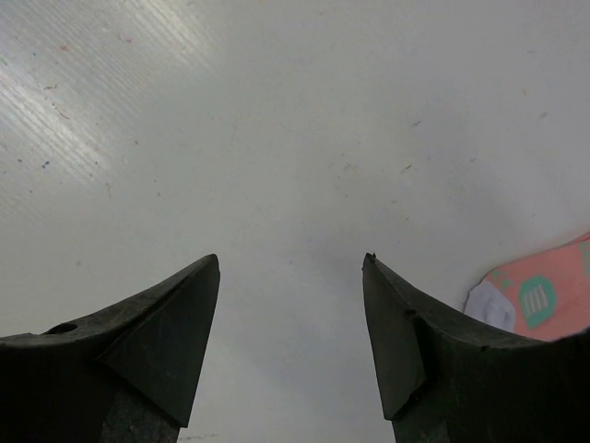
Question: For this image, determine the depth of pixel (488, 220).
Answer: 32.6 centimetres

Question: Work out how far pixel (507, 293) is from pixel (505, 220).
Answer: 6.7 centimetres

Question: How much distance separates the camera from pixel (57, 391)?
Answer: 5.7 centimetres

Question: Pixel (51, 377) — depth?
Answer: 5.4 centimetres

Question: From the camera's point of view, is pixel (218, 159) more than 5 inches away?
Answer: Yes

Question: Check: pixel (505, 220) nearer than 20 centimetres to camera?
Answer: No

